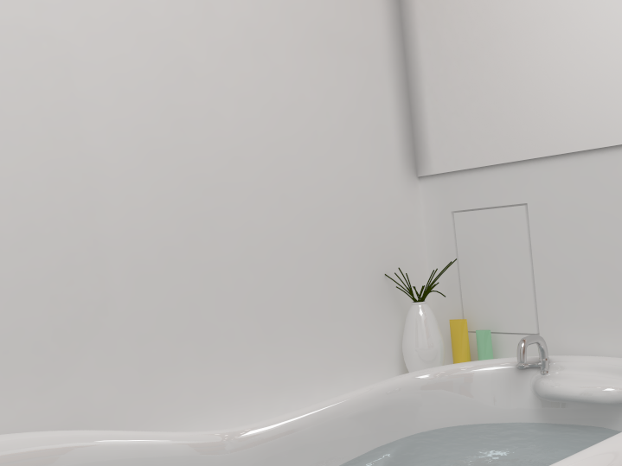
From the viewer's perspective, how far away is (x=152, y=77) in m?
1.64

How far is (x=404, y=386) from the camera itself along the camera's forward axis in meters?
1.74

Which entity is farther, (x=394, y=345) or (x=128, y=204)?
(x=394, y=345)

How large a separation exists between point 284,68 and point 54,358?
87 centimetres

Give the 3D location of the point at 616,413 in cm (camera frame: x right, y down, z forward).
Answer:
(66, 39, 163)

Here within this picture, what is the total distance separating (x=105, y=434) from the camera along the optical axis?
133cm

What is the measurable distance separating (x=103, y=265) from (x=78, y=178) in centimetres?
18

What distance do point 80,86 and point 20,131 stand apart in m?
0.16

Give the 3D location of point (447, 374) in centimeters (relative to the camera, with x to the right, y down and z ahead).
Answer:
(32, 34, 179)

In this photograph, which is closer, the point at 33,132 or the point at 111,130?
the point at 33,132

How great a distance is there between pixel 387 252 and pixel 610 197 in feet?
1.94

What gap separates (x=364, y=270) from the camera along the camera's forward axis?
2009 millimetres

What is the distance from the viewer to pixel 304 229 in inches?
74.2

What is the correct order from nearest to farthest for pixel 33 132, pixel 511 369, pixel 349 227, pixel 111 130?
pixel 33 132 → pixel 111 130 → pixel 511 369 → pixel 349 227

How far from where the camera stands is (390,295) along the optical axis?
6.78 ft

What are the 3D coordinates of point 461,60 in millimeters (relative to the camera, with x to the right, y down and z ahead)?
(394, -452, 2020)

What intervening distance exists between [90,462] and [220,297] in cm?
51

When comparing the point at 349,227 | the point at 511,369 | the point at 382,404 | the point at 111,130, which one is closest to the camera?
the point at 111,130

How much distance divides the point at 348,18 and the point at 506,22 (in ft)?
1.33

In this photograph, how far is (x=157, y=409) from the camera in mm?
1590

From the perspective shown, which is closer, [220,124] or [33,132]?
[33,132]

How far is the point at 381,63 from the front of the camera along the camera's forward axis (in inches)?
82.7

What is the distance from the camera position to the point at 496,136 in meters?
1.96
